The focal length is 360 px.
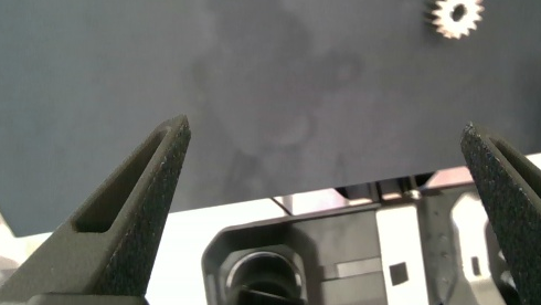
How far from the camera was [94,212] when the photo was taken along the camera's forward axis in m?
0.086

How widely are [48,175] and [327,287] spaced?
0.342 metres

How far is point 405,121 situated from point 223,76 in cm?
18.8

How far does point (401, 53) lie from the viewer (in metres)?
0.329

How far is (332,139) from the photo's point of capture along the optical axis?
366 mm

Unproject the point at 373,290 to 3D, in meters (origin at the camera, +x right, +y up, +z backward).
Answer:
(0.135, -0.179, -0.464)

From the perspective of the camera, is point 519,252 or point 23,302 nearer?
point 23,302

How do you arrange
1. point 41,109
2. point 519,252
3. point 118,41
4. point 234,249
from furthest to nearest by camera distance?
point 234,249
point 41,109
point 118,41
point 519,252

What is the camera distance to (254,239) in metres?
0.452

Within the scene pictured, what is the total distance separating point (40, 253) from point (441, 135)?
375mm

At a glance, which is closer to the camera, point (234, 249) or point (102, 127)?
point (102, 127)

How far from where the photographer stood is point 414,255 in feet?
1.502

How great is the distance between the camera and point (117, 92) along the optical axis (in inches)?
13.06

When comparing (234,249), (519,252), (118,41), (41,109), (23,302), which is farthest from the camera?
(234,249)

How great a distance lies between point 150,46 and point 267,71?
0.340 ft

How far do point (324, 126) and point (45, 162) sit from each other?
0.895 feet

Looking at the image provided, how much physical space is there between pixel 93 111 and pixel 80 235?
11.57 inches

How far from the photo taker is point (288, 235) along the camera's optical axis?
0.455m

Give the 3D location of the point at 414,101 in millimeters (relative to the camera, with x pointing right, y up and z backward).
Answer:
(146, 52, -351)

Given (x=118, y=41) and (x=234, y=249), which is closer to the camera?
(x=118, y=41)

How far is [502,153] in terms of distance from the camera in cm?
10.4

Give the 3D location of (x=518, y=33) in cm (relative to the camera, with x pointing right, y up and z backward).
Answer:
(24.0, 11.5, -32.4)

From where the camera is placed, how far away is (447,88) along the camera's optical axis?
346mm
